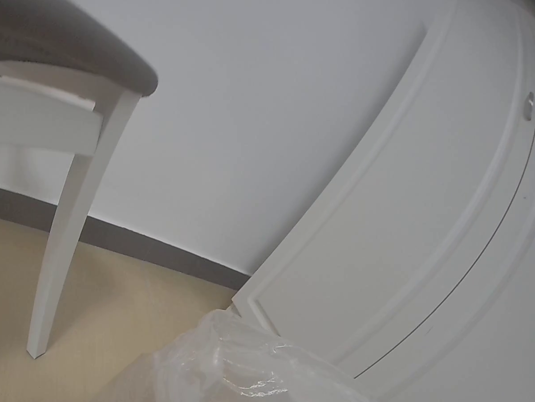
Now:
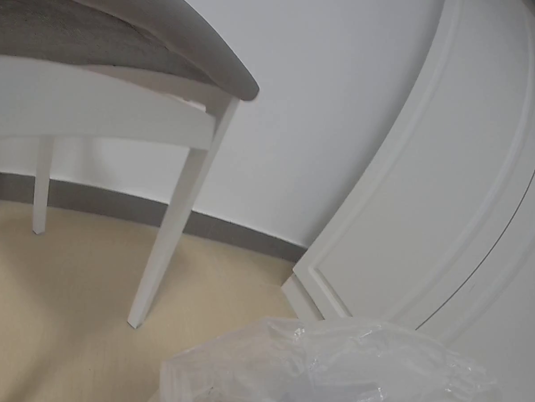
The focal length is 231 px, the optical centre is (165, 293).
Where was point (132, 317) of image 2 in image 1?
[31, 344]
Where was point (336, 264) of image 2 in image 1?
[275, 297]
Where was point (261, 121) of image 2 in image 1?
[208, 139]
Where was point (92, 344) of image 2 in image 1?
out of view
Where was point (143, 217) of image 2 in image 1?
hidden
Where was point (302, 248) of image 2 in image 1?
[245, 276]
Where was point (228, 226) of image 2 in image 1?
[166, 249]
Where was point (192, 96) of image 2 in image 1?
[83, 92]
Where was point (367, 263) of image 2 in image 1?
[309, 297]
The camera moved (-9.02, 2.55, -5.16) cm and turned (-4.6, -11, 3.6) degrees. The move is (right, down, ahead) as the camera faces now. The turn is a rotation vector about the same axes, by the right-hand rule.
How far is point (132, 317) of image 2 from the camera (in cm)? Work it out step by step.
Same point in image 1: (31, 344)
Lens distortion: too large to triangulate
Estimated depth ≈ 45.7 cm
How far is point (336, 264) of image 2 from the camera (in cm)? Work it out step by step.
Same point in image 1: (275, 297)
Lens distortion: too large to triangulate
Estimated depth ≈ 57.5 cm
